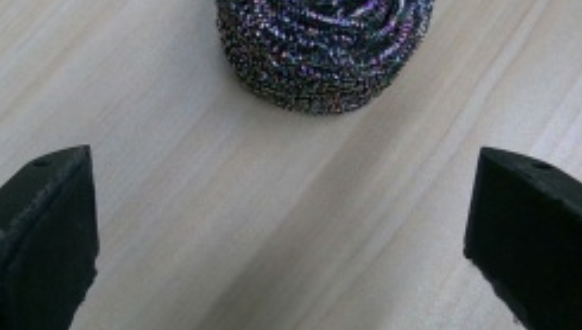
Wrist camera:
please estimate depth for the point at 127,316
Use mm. around 138mm
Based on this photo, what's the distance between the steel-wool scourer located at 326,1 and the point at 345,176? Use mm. around 54mm
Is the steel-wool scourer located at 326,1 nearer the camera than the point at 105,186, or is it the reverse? the steel-wool scourer located at 326,1
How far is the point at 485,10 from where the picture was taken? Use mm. around 173mm
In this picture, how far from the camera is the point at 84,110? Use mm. around 150mm
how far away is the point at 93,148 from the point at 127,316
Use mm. around 49mm
